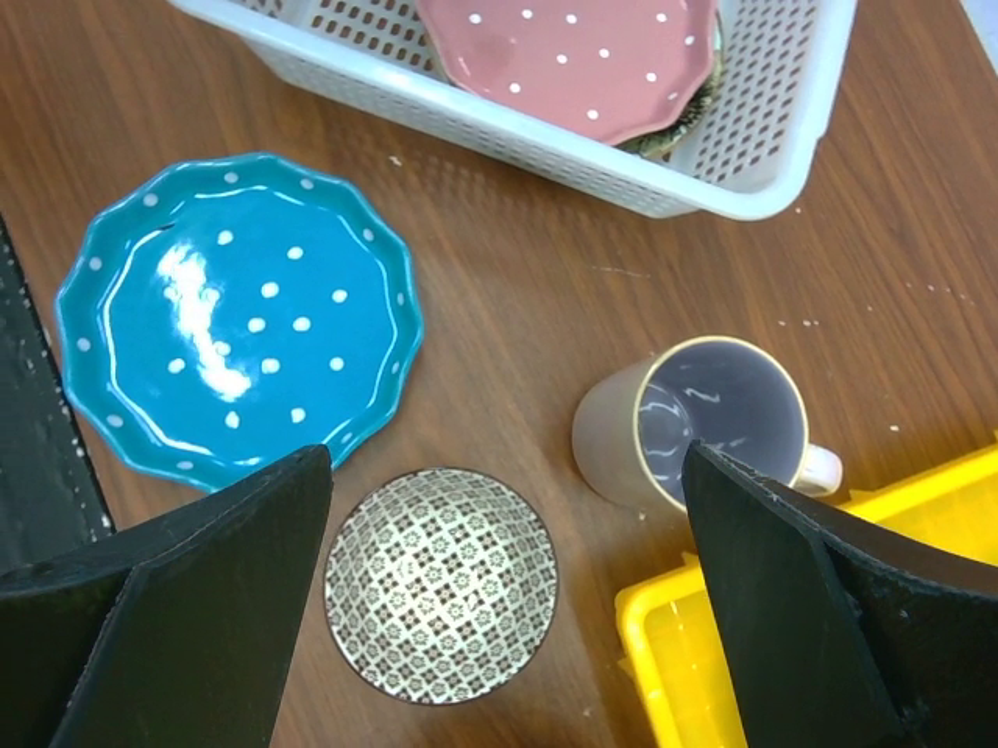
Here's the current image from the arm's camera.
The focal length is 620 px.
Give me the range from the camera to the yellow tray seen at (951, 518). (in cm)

41.8 cm from the camera.

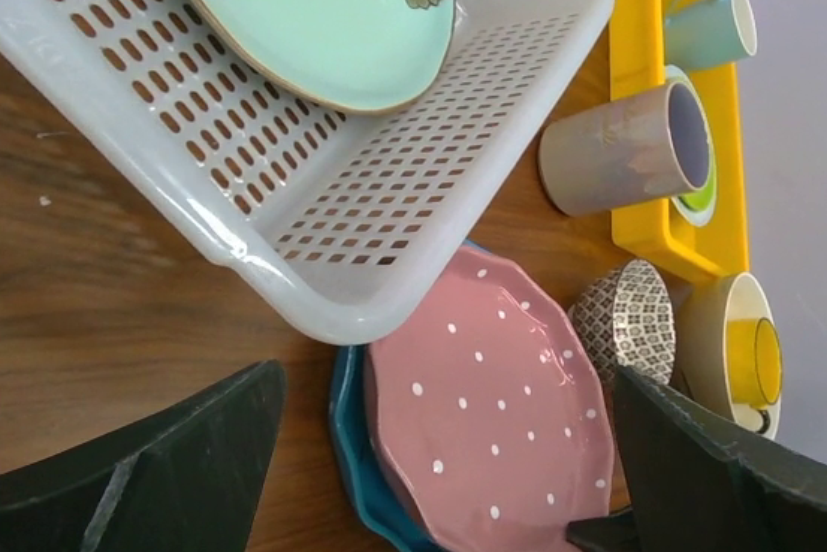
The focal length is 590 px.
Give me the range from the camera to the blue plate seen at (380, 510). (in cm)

30.7 cm from the camera.

